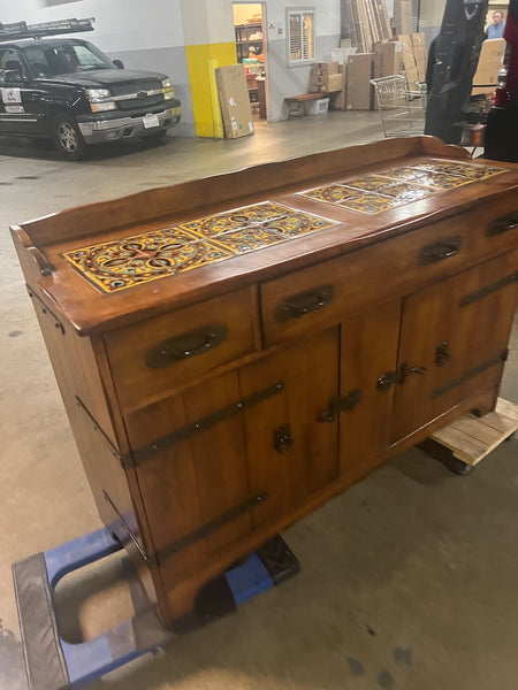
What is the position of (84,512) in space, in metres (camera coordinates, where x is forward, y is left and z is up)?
(1.81, 0.61, -0.58)

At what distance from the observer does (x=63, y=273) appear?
114 centimetres

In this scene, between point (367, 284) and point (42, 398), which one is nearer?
point (367, 284)

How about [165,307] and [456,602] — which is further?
[456,602]

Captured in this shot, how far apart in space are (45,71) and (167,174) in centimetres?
254

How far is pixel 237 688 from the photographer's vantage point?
49.9 inches

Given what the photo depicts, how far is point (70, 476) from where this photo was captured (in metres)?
1.96

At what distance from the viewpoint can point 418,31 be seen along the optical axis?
10516mm

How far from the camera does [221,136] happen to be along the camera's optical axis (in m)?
7.61

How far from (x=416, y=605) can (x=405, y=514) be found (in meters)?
0.32

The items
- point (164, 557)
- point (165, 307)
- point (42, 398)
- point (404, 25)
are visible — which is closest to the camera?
point (165, 307)

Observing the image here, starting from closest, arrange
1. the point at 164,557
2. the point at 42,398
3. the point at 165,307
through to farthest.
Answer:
the point at 165,307, the point at 164,557, the point at 42,398

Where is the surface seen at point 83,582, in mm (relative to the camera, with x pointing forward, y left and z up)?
(1588, 536, -726)

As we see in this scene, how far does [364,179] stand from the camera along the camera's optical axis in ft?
5.43

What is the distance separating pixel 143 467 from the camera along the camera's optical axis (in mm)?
1127

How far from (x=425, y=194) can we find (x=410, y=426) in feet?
2.40

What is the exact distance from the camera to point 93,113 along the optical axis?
6.18 m

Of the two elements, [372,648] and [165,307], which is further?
[372,648]

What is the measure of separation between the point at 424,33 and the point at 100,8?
6.01 metres

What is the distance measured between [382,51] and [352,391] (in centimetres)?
892

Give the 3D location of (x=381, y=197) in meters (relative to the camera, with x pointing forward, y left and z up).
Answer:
(1.47, -0.35, 0.42)

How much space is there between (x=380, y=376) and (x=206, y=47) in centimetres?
701

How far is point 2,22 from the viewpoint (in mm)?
9836
